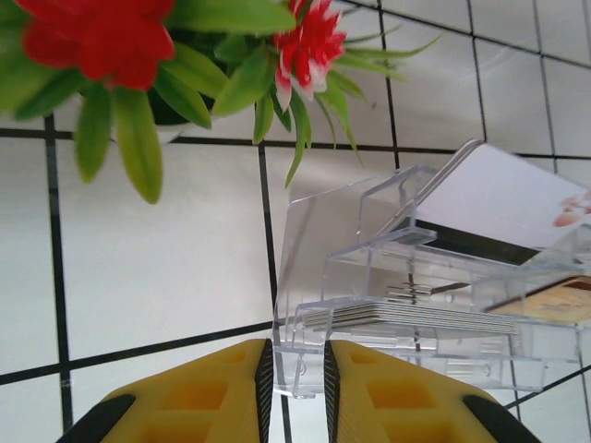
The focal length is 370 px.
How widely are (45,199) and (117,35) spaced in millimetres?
119

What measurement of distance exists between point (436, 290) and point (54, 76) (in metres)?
0.246

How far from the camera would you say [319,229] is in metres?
0.216

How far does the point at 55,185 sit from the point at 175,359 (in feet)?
0.313

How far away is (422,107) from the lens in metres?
0.265

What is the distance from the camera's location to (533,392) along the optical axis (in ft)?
0.977

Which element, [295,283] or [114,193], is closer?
[114,193]

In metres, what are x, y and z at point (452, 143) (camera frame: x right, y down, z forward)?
(0.121, -0.061, 0.277)

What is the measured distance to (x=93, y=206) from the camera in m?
0.163

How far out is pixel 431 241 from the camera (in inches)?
5.70

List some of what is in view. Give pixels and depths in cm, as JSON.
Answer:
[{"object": "white card", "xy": [499, 198], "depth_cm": 13.1}]

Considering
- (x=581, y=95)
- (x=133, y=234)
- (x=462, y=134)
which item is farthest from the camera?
(x=581, y=95)

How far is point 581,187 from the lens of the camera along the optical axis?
0.455 feet

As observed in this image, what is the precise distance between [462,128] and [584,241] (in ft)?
0.467

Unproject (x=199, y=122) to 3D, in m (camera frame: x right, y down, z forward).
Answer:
(-0.024, -0.026, 0.093)

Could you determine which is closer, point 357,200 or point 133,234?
point 133,234

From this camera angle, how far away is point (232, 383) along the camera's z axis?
0.225 feet

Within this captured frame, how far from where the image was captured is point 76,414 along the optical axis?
15.4cm
